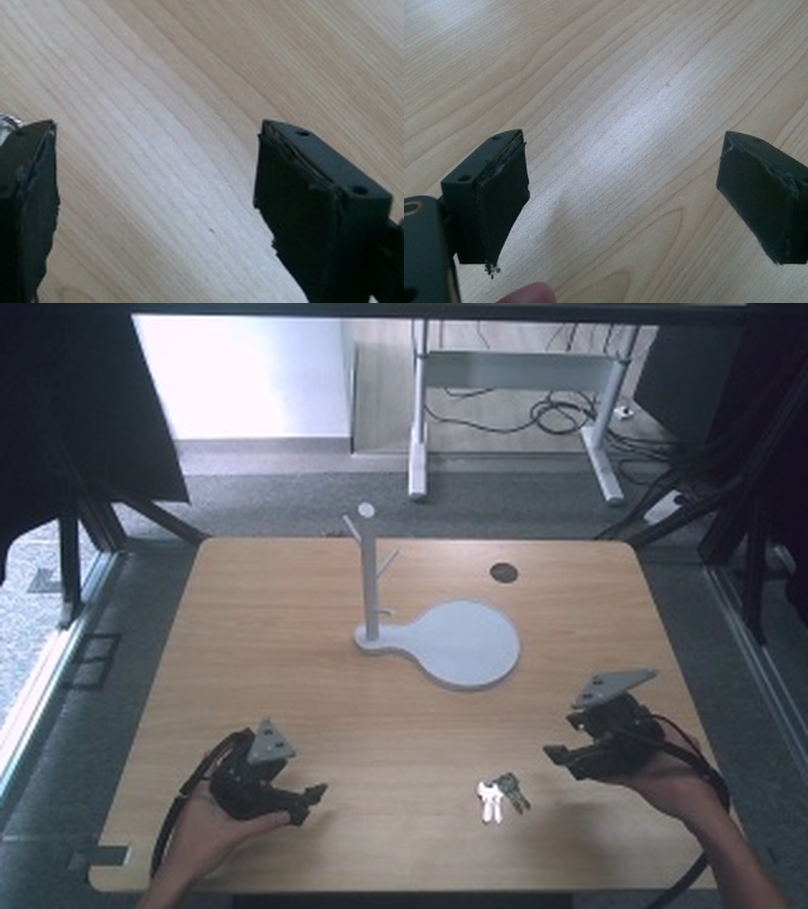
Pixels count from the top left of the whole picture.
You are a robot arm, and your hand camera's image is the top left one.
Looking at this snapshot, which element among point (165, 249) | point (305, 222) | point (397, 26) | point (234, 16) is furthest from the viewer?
point (397, 26)

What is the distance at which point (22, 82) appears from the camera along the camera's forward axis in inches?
7.60

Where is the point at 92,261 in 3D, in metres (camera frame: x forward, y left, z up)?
(0.183, 0.048, -0.048)

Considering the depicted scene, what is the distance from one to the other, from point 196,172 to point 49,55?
9.3 centimetres

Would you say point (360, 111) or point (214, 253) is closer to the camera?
point (214, 253)

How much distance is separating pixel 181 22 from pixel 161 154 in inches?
2.84

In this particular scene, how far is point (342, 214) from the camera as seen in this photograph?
0.075m

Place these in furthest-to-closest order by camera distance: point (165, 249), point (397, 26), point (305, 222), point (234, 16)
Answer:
point (397, 26) → point (234, 16) → point (165, 249) → point (305, 222)

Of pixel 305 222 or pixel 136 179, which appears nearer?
pixel 305 222

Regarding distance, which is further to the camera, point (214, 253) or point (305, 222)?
point (214, 253)

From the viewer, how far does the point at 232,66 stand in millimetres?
221

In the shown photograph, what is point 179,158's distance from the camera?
20.3 centimetres

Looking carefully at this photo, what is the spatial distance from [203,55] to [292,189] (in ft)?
0.467

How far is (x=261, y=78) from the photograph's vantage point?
0.731 ft

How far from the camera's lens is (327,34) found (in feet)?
0.780

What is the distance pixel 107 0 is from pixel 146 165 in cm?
9.0

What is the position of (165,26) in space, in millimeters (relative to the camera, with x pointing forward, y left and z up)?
(218, 19, 65)

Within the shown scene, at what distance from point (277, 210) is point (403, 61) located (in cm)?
18.4

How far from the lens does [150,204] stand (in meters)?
0.195

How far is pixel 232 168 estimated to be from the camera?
208 millimetres

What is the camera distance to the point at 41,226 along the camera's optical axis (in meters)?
0.079

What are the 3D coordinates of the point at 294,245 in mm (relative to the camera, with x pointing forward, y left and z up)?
(88, -17, -18)

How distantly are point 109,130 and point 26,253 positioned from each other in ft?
0.432
